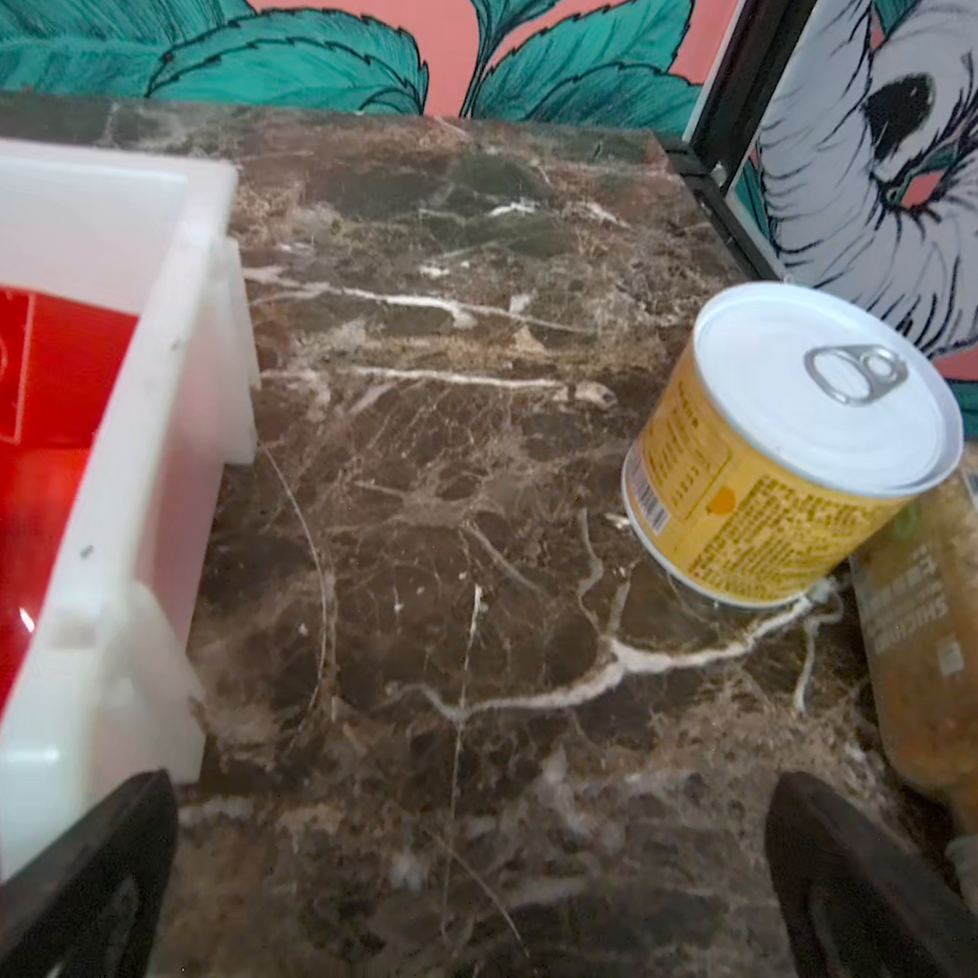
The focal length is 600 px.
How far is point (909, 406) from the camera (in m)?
0.17
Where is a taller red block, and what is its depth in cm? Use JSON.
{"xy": [23, 351], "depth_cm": 12.9}
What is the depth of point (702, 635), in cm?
18.6
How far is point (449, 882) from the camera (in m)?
0.14
